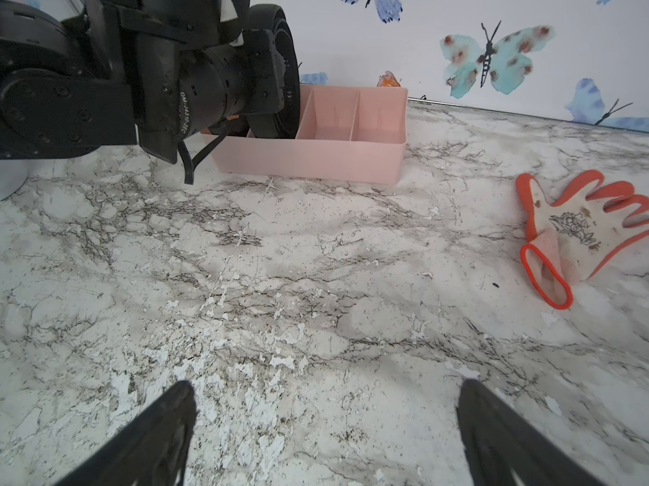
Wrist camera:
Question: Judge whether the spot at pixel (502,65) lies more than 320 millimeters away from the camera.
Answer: Yep

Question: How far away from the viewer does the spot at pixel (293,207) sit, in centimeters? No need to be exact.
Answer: About 39 centimeters

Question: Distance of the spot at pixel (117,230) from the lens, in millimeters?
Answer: About 393 millimeters

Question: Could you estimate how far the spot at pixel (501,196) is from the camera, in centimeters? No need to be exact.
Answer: About 38 centimeters

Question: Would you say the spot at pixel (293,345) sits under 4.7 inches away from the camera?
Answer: Nope

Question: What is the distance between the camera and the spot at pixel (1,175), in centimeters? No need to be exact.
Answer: About 42 centimeters

